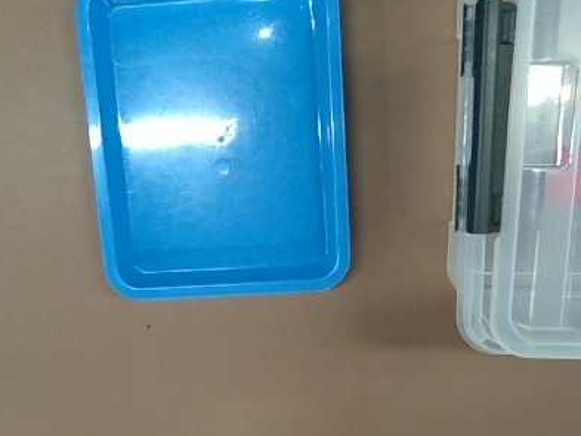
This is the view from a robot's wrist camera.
[INFO] point [139, 129] depth from viewpoint: 63.2 cm.
[INFO] depth at the blue tray at [218, 126]: 62.8 cm.
[INFO] dist the blue tray at [218, 126] to point [93, 136]: 13.0 cm.
[INFO] farther target (point [476, 0], point [348, 130]): Point [348, 130].
[INFO] measured depth of point [318, 110]: 62.3 cm.
[INFO] distance camera to point [203, 283]: 63.0 cm.
[INFO] estimated 3D distance, point [348, 130] to point [318, 110]: 3.9 cm.
